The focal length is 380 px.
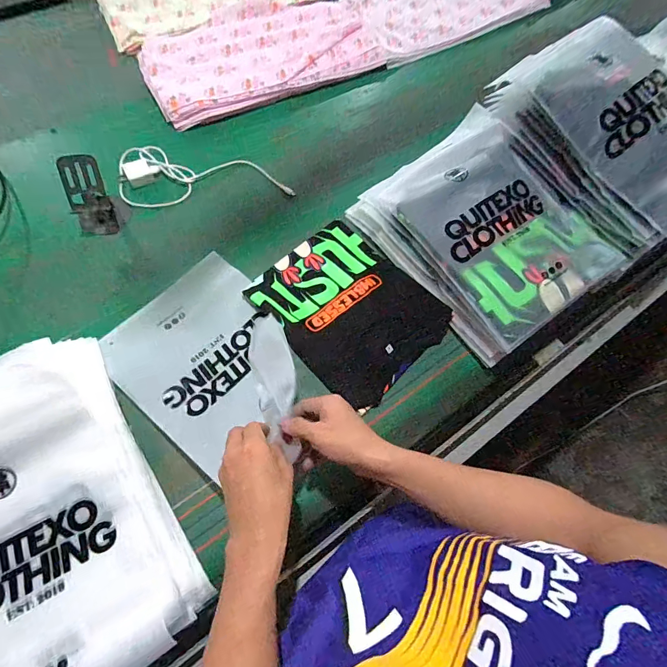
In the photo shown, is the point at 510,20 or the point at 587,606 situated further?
the point at 510,20

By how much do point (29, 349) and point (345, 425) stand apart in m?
0.420

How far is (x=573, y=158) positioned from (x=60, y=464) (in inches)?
32.85

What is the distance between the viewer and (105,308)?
623 millimetres

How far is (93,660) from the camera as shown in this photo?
411mm

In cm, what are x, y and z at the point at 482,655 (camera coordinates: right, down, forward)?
(9.2, 19.9, 23.7)

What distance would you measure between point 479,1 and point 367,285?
87.1cm

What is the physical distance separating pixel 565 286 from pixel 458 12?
80.1cm

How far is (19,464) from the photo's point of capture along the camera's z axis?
0.473 m

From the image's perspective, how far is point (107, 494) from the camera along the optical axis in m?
0.474

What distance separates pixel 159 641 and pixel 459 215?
66.2 cm

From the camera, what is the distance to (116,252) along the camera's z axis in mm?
661

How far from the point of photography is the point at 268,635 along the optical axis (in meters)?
0.331

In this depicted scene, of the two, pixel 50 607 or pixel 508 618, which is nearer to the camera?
pixel 508 618

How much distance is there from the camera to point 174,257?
0.668 m

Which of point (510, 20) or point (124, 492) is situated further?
point (510, 20)

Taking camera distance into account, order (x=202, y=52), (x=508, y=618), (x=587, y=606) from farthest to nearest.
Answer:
(x=202, y=52) > (x=508, y=618) > (x=587, y=606)

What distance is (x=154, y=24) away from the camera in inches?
33.23

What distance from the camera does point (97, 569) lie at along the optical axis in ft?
1.470

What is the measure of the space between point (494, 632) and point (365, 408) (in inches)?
13.40

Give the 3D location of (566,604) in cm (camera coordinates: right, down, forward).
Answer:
(13.7, 15.8, 22.4)

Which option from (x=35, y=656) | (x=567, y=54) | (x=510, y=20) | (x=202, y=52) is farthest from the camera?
(x=510, y=20)

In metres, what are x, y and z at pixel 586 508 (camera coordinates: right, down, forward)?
(0.237, 0.164, 0.359)
